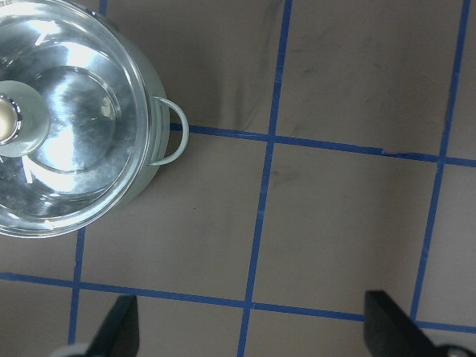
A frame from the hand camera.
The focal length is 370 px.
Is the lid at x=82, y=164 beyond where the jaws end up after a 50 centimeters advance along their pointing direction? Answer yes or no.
No.

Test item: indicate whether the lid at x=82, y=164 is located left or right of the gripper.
That's left.

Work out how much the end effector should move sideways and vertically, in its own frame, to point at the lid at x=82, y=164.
Shift 17.4 centimeters left and 3.2 centimeters up.

